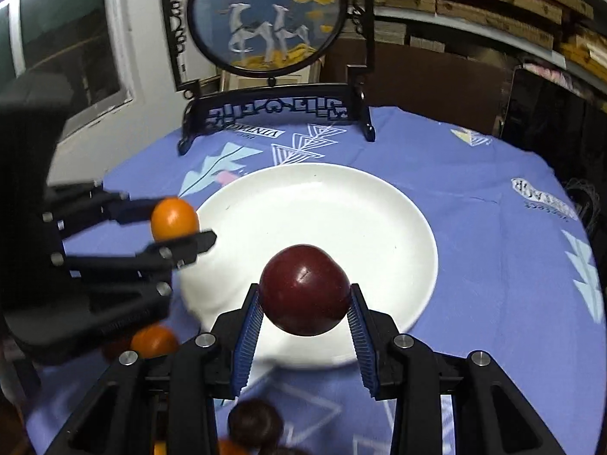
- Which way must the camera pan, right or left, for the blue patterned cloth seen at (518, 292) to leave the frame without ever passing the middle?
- left
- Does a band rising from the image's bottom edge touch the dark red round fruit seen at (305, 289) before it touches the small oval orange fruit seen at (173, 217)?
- yes
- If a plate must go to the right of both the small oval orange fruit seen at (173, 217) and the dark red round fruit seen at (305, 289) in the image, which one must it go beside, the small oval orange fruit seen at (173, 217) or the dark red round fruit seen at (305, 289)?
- the dark red round fruit
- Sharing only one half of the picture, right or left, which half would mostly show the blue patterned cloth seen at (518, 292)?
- right
